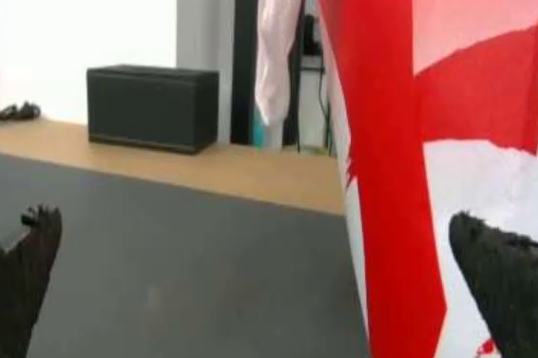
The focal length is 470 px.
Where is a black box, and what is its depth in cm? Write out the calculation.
Pixel: (139, 104)
Opposite edges: (87, 105), (217, 113)
Size in pixels = √((217 − 87)² + (113 − 105)²) = 130 px
Actual size ≈ 22.3 cm
Distance from the camera = focal length × actual size / size in pixels = 470 × 22.3 / 130 = 80.6 cm
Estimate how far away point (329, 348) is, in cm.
32.3
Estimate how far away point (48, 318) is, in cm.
34.7
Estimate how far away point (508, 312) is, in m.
0.102
